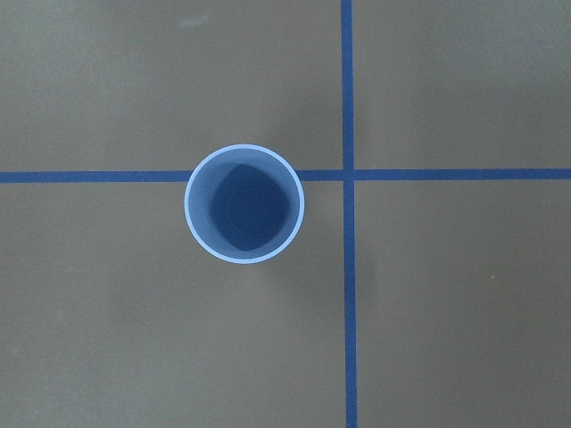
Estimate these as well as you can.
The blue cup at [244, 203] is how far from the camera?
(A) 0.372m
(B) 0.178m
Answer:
(A) 0.372m
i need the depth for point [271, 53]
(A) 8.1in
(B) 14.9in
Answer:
(B) 14.9in
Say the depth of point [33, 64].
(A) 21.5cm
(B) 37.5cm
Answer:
(B) 37.5cm
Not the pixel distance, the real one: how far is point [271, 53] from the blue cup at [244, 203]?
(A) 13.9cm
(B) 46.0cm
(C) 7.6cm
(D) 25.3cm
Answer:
(A) 13.9cm
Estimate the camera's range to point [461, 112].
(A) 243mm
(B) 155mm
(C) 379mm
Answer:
(C) 379mm
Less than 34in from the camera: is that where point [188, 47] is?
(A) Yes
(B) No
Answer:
(A) Yes
